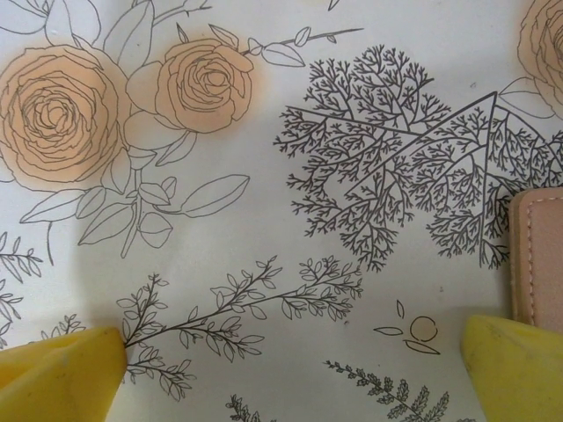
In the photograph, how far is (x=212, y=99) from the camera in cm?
9.4

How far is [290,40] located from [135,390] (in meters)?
0.11

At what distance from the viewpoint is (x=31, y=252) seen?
9.5 centimetres

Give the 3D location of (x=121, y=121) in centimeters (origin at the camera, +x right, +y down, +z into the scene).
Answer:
(-4.5, -2.5, 9.4)

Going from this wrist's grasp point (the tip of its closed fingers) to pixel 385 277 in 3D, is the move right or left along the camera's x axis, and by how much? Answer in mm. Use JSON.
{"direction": "right", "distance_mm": 26}

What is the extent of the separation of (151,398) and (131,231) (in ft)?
0.15

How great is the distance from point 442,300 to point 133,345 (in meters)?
0.09

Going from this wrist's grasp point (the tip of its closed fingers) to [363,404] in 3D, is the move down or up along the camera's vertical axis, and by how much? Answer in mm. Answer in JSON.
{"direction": "down", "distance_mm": 19}

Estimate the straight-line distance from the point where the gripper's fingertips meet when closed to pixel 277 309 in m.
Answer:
0.008

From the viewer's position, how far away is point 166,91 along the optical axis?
9.4cm

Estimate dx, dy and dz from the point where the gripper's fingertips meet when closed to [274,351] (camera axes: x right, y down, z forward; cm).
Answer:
(-0.5, 0.4, 0.1)

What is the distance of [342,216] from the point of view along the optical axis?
0.308ft

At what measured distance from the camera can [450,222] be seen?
94mm

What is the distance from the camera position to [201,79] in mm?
94

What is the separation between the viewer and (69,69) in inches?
3.71

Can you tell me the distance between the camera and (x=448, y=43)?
0.09 meters

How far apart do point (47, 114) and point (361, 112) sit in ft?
0.28

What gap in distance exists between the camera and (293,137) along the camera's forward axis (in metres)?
0.09

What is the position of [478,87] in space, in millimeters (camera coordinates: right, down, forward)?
(53, -34, 93)

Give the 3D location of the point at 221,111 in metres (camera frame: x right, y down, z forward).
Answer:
(-0.017, -0.028, 0.094)

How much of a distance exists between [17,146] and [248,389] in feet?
0.31

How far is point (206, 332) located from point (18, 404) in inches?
1.67
